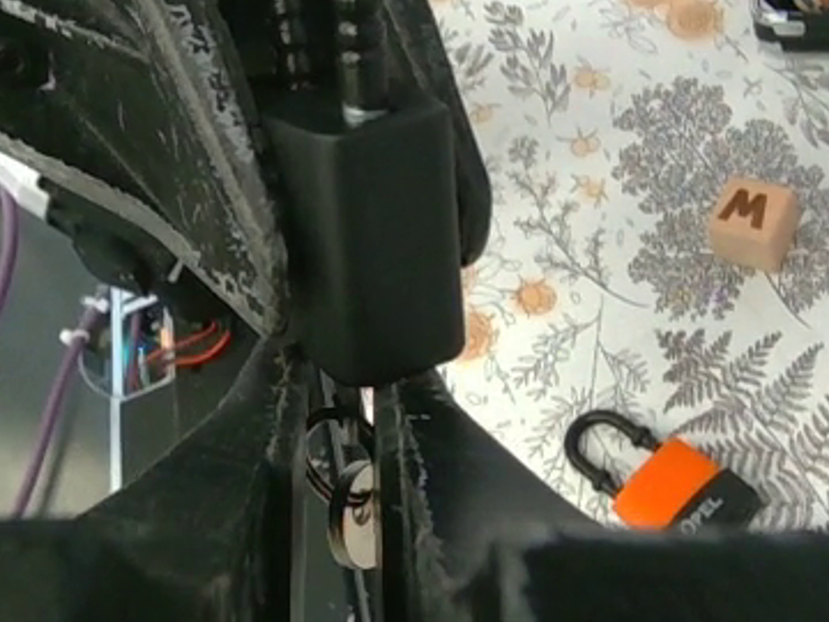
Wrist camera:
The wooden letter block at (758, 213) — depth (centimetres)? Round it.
about 44cm
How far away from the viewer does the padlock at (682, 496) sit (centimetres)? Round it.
about 40cm
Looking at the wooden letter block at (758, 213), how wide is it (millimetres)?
about 35mm
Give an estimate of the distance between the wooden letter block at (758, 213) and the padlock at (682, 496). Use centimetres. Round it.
about 13cm
